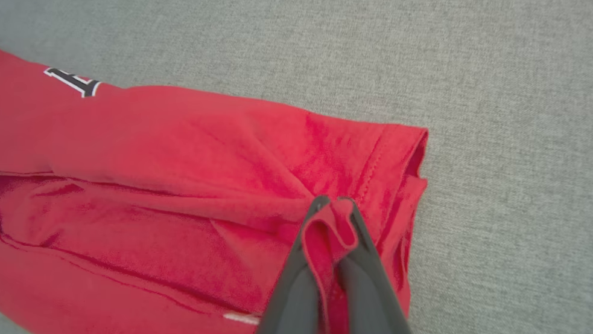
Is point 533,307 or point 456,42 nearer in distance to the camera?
point 533,307

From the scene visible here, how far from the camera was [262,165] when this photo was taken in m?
0.145

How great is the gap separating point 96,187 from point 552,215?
23.2 cm

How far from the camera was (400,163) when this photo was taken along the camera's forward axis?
0.128 meters

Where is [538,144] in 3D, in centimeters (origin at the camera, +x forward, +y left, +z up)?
(13.2, -11.7, 1.1)

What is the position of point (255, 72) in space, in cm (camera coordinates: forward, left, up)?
(19.0, 2.5, 5.9)

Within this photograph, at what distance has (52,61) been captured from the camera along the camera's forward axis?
25.3 cm

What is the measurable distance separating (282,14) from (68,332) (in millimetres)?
226

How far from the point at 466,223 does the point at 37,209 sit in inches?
9.79

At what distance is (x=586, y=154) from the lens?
4.92 inches

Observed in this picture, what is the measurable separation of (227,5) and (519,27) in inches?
7.52

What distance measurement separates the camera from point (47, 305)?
0.549 ft

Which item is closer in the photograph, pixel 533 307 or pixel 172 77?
pixel 533 307

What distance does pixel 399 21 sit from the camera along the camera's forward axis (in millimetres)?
178

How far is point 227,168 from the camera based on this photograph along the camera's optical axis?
5.85 inches

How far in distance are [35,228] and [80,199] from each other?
3.6 cm

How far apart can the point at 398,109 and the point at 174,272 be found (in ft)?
0.480

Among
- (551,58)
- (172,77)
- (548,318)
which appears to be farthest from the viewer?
(172,77)

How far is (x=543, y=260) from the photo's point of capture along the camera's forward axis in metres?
0.116

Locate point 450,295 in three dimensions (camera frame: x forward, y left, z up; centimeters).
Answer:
(12.2, -6.8, -5.7)

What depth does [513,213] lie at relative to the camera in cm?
12.5

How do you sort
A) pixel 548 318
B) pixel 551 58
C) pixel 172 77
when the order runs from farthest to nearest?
pixel 172 77, pixel 551 58, pixel 548 318

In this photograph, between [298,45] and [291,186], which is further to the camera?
[298,45]
